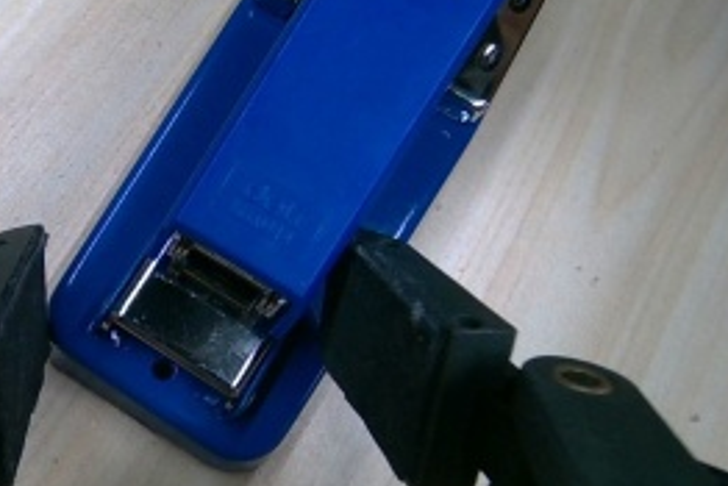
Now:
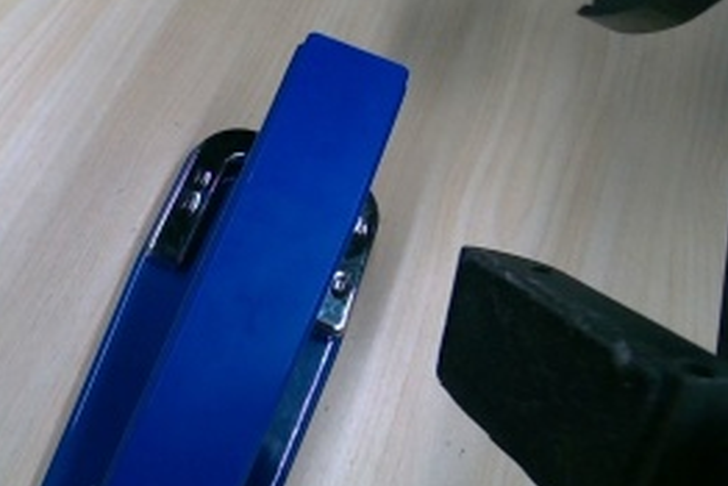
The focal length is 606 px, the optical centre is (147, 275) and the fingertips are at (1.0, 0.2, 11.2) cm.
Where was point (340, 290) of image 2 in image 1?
[488, 63]
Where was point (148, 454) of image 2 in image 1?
[256, 143]
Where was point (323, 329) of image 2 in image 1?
[456, 101]
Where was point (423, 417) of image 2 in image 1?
[552, 235]
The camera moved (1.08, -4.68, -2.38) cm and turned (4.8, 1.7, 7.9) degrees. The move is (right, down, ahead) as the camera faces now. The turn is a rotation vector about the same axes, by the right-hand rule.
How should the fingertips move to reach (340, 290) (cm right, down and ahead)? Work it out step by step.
Same point in image 1: (488, 63)
Lens distortion: small
Without the rotation = (488, 63) rotated by (-4.8, -1.7, -7.9) degrees = (428, 80)
Disparity in y = 80 - 290 = -210 px
Pixels from centre = 80 - 275 = -195 px
Depth = (focal length * move down - pixels from centre * move ahead) / disparity = (606 * (-4.68) - (-195) * (-2.38)) / (-210) = (-2836.08 - 464.1) / (-210) = -3300.18 / (-210) = 15.7 cm
Right of the camera = (x - centre x) * depth / focal length = (340 - 147) * 15.7 / 606 = 5.0 cm
Down from the camera = (y - centre y) * depth / focal length = (290 - 275) * 15.7 / 606 = 0.4 cm
Offset = (right, down, depth) - fingertips = (5.0, 0.4, 15.7) - (1.0, 0.2, 11.2) = (4.0, 0.2, 4.5) cm
Between the fingers? no
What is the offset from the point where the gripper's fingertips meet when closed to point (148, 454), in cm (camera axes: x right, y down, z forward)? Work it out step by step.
Same point in image 1: (256, 143)
Lens distortion: small
Without the rotation = (256, 143) rotated by (-4.8, -1.7, -7.9) degrees = (221, 184)
Disparity in y = 184 - 454 = -270 px
Pixels from centre = 184 - 275 = -91 px
Depth = (focal length * move down - pixels from centre * move ahead) / disparity = (606 * (-4.68) - (-91) * (-2.38)) / (-270) = (-2836.08 - 216.58) / (-270) = -3052.66 / (-270) = 11.3 cm
Right of the camera = (x - centre x) * depth / focal length = (148 - 147) * 11.3 / 606 = 0.0 cm
Down from the camera = (y - centre y) * depth / focal length = (454 - 275) * 11.3 / 606 = 3.3 cm
Offset = (right, down, depth) - fingertips = (0.0, 3.3, 11.3) - (1.0, 0.2, 11.2) = (-1.0, 3.1, 0.1) cm
Between the fingers? no
